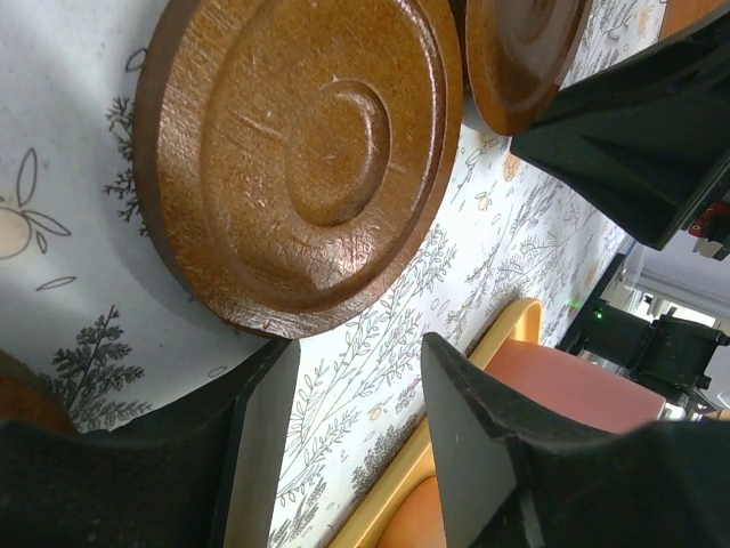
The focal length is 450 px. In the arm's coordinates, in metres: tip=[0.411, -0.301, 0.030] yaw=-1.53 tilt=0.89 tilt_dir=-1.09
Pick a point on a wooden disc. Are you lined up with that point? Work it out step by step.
Wooden disc: at (294, 139)
Going straight down, the gripper lands at: (342, 327)
Gap right in the picture ≈ -0.015 m
Gap up in the picture ≈ 0.066 m
Picture right, in the arm's axes = (cos(yaw), sin(yaw)) = (cos(-1.53), sin(-1.53)) = (0.041, -0.999)
Picture up, in the arm's axes = (-sin(yaw), cos(yaw)) = (0.999, 0.041)
Move = gap right × picture right + gap up × picture up = -0.015 × (0.041, -0.999) + 0.066 × (0.999, 0.041) = (0.065, 0.018) m
New position = tip + move = (0.411, -0.301) + (0.065, 0.018) = (0.476, -0.283) m
Length of the move = √(0.065² + 0.018²) = 0.067 m
Lined up (within 0.02 m)? 0.067 ≥ 0.02, so no
